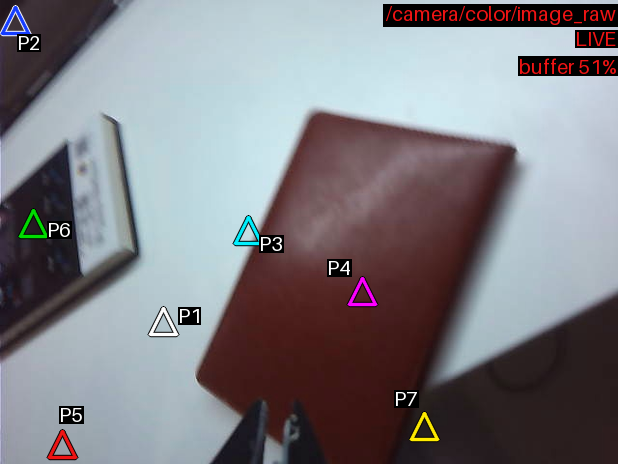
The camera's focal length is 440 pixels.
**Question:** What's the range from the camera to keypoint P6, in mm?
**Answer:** 482mm

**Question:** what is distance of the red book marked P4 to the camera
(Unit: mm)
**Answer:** 266mm

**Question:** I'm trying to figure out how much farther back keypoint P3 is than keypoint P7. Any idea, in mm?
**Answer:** 94mm

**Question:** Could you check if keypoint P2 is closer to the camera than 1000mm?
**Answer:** yes

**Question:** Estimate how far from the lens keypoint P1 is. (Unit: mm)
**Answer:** 378mm

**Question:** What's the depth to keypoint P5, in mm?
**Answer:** 407mm

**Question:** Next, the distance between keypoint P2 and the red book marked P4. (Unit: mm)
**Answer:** 641mm

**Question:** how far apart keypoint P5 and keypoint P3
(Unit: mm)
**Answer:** 273mm

